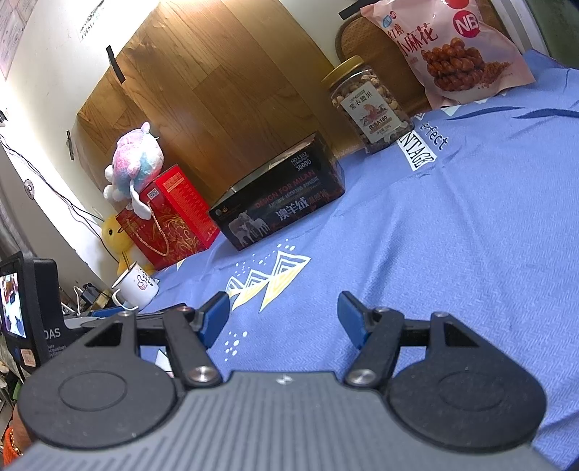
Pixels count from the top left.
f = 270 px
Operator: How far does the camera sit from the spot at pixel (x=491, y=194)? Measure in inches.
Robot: ~6 inches.
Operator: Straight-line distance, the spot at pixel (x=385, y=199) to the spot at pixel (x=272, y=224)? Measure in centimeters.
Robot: ~16 centimeters.
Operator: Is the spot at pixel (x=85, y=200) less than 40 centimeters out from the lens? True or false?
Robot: False.
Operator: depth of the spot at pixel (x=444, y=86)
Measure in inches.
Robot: ~12 inches.
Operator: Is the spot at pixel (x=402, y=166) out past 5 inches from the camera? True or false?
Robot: True.
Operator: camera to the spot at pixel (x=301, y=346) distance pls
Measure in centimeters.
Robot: ~18 centimeters.
